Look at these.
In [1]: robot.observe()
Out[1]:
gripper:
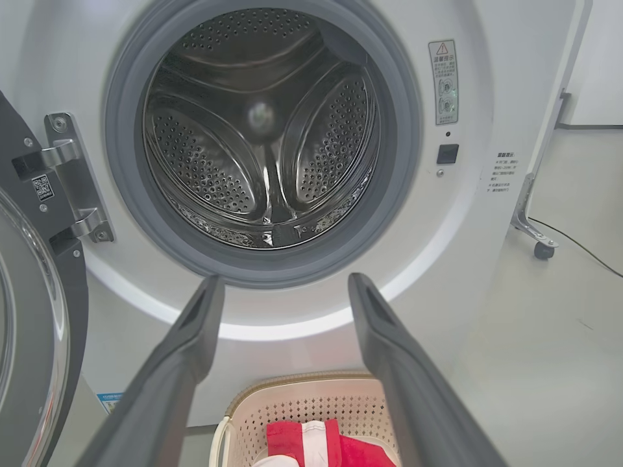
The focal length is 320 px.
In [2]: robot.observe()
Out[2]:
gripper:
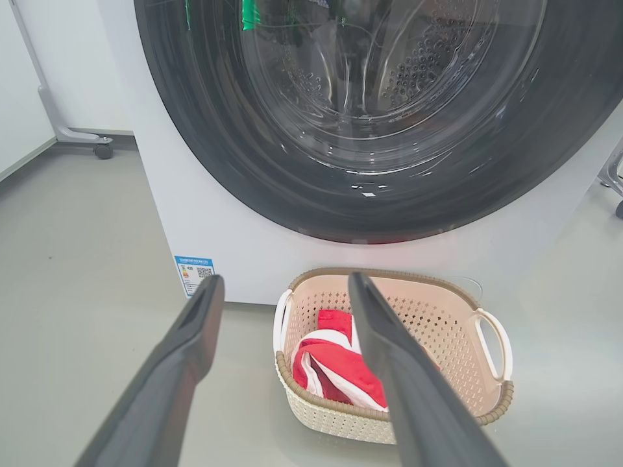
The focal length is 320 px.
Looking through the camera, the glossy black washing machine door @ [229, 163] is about 37.9 cm away.
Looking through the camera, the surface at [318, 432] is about 43.1 cm away.
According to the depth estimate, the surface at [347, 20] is 34.2 cm from the camera.
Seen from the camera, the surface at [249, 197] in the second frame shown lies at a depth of 40.9 cm.
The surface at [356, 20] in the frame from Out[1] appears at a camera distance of 28.8 cm.
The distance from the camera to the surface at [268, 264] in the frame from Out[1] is 38.5 cm.
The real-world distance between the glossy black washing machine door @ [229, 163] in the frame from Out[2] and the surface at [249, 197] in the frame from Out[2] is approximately 5.2 cm.
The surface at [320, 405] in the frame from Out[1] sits 47.9 cm from the camera.
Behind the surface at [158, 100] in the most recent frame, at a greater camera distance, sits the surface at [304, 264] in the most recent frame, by 15.2 cm.
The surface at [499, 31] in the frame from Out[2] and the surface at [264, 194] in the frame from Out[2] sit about 29.6 cm from each other.
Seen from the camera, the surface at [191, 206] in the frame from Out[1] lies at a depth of 36.5 cm.
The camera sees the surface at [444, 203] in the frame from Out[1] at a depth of 37.9 cm.
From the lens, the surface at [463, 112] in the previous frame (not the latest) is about 33.2 cm away.
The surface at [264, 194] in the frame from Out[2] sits 40.1 cm from the camera.
